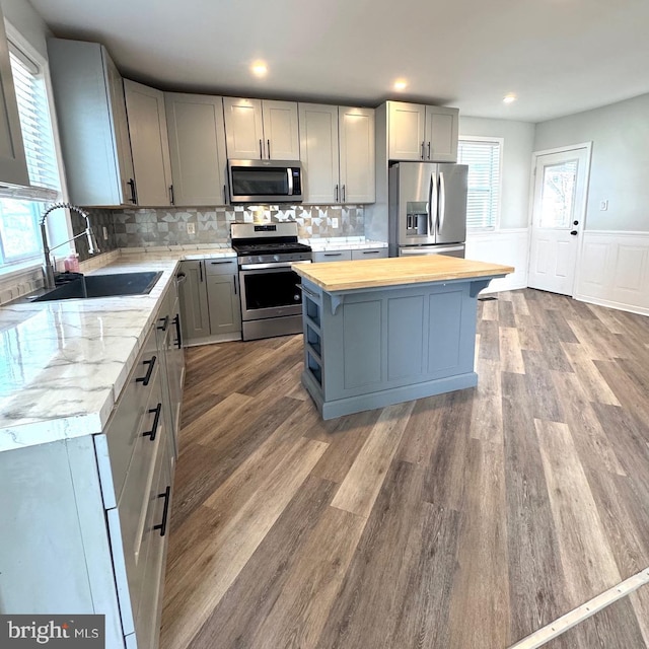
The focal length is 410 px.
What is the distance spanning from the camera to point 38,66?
258cm

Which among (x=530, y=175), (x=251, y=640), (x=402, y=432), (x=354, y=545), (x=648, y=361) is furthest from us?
(x=530, y=175)

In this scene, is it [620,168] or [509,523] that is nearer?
[509,523]

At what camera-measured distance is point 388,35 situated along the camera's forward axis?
291 cm

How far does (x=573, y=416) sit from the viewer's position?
2559 millimetres

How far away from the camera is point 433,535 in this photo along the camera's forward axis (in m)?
1.64

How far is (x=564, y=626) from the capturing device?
50.0 inches

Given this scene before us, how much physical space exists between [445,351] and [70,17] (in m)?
3.21

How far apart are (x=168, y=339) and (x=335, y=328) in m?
0.94

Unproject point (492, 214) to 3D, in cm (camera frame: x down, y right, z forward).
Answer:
(-159, 242, 592)

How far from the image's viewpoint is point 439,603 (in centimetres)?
137

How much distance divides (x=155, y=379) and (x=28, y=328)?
44 centimetres

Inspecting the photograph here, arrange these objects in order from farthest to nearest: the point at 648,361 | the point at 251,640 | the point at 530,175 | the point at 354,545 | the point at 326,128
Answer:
the point at 530,175 > the point at 326,128 > the point at 648,361 > the point at 354,545 > the point at 251,640

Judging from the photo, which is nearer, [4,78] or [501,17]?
[4,78]

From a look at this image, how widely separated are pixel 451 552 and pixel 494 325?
339cm

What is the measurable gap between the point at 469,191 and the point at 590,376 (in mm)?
3428

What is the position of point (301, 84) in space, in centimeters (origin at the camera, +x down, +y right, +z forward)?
(-227, -22, 389)

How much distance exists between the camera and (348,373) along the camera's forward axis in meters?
2.59

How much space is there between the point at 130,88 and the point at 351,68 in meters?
1.86

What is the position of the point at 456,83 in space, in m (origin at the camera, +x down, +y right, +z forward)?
(-2.36, 1.30, 4.02)

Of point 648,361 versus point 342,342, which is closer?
point 342,342

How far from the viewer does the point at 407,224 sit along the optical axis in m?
4.52

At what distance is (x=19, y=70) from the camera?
7.84 feet
